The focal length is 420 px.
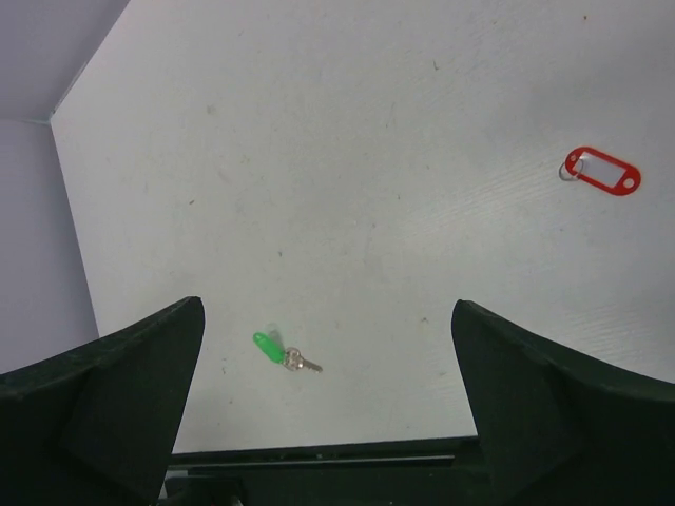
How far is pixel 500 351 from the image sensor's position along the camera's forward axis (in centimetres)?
10.5

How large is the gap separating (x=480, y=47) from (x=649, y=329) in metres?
0.241

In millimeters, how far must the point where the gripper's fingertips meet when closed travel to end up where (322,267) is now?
295

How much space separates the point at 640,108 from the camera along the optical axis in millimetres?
270

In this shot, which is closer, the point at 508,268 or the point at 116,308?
the point at 508,268

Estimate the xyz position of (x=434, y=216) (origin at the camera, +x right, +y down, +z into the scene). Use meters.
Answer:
(0.086, -0.031, 0.364)

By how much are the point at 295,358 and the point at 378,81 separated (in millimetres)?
309

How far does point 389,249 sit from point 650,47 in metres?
0.237

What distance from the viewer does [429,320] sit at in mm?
373

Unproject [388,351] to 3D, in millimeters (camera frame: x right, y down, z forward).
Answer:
(52, 97, 402)

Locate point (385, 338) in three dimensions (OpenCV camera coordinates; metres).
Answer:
(0.049, 0.085, 0.403)

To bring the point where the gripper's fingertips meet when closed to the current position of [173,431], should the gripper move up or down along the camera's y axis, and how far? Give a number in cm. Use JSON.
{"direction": "down", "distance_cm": 3.3}

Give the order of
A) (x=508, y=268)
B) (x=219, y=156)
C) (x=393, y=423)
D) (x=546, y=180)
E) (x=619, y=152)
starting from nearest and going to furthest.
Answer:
(x=619, y=152), (x=546, y=180), (x=508, y=268), (x=393, y=423), (x=219, y=156)

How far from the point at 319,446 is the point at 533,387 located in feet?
1.413

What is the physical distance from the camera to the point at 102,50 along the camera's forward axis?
0.704 metres

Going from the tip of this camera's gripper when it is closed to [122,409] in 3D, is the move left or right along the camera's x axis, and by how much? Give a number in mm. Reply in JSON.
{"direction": "left", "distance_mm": 44}

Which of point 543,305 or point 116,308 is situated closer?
point 543,305

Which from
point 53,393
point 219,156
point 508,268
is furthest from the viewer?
point 219,156

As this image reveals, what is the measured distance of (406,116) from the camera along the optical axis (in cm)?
37.2

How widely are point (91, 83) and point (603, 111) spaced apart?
0.801 metres

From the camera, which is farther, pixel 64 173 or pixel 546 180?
pixel 64 173

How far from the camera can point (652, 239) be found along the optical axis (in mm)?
272

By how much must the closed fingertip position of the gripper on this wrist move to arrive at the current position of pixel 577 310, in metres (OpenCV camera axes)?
(0.180, 0.024, 0.152)

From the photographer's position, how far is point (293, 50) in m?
0.447

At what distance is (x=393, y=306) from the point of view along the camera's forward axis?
0.395 metres

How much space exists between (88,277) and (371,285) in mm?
655

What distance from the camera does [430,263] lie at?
14.52 inches
